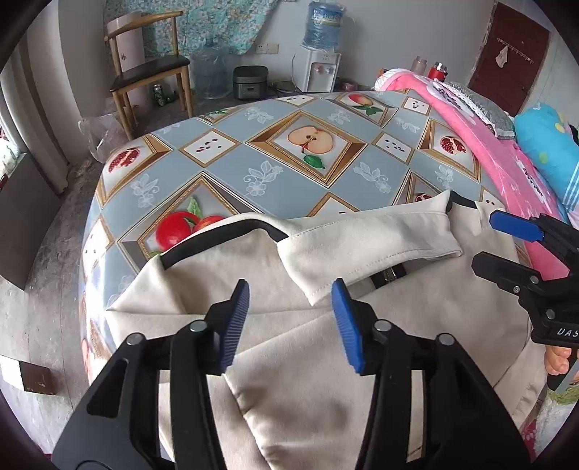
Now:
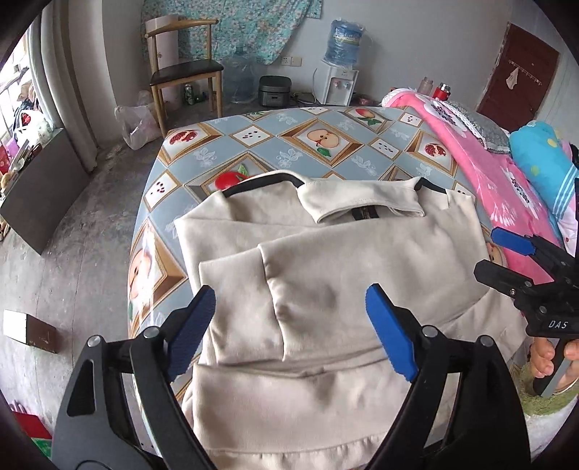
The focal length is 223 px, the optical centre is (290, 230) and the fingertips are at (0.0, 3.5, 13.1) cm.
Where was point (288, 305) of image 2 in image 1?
[279, 444]
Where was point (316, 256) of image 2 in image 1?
[316, 362]
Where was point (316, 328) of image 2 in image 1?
[319, 459]
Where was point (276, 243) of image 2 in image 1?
[250, 361]
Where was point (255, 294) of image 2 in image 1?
[229, 434]
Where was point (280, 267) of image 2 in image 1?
[262, 389]
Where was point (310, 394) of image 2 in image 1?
out of view
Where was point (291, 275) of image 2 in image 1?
[280, 397]
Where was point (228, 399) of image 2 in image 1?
out of view
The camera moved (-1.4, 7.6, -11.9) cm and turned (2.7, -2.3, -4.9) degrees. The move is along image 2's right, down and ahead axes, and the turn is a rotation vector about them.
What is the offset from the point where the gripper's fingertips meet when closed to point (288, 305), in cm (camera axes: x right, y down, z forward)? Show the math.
Match in image 1: (279, 444)
Lens distortion: too large to triangulate
Depth by eye ≈ 21.0 cm
Right of the camera ≈ -0.3 cm
Down from the camera ≈ 7.4 cm
From the fingertips = (right, down, depth) − fingertips = (-0.3, 7.4, 21.0) − (0.0, 3.5, 13.1) = (-0.3, 3.9, 7.9) cm
Between the fingers? no
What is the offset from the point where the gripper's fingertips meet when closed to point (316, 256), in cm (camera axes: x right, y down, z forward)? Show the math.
Match in image 1: (316, 362)
Lens distortion: too large to triangulate
Depth by eye ≈ 25.3 cm
Right of the camera = (x − centre x) × depth / focal length = (316 − 290) × 25.3 / 223 = 2.9 cm
Down from the camera = (y − centre y) × depth / focal length = (256 − 230) × 25.3 / 223 = 2.9 cm
From the fingertips = (right, down, depth) − fingertips = (2.9, 2.9, 25.3) − (0.0, 3.5, 13.1) = (2.9, -0.6, 12.2) cm
Between the fingers? no
